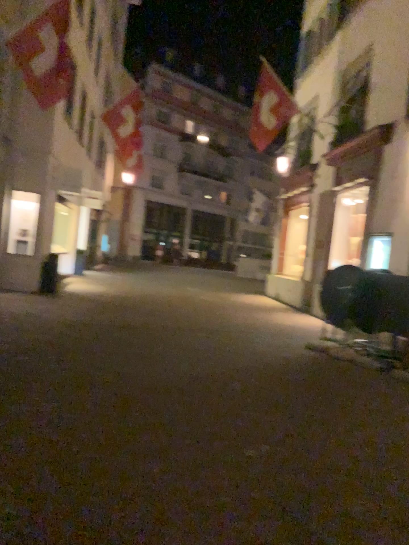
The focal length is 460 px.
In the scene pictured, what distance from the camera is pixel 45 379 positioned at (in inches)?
182

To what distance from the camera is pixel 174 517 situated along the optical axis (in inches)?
99.7

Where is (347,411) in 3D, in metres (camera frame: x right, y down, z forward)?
(1.32, 1.33, 4.22)

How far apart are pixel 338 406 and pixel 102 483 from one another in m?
2.41

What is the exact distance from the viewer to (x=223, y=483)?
2.90 meters

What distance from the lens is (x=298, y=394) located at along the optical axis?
4555 millimetres

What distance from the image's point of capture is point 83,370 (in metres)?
4.95

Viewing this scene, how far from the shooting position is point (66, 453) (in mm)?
3168

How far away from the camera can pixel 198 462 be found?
10.3ft

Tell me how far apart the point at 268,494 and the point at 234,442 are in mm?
668

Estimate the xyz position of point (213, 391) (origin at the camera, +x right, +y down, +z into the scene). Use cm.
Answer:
(9, 123, 450)

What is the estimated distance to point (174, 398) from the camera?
429 centimetres

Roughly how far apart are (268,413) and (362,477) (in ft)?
3.61

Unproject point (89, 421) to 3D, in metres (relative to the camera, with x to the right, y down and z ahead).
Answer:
(-0.92, 1.25, 3.70)

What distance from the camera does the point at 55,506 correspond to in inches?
101
